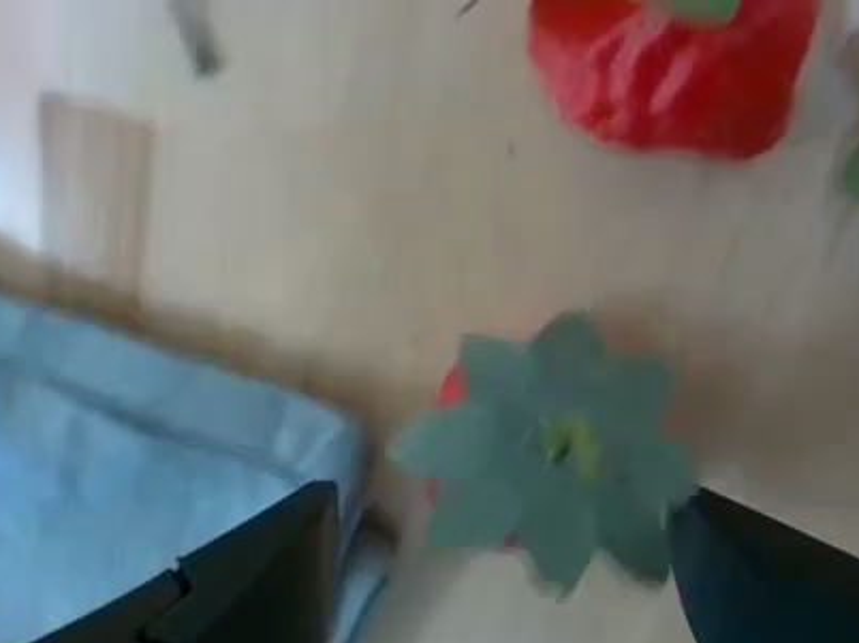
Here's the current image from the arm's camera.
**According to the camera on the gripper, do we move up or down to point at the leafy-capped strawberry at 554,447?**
Up

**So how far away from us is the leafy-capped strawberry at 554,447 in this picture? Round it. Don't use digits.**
Nine centimetres

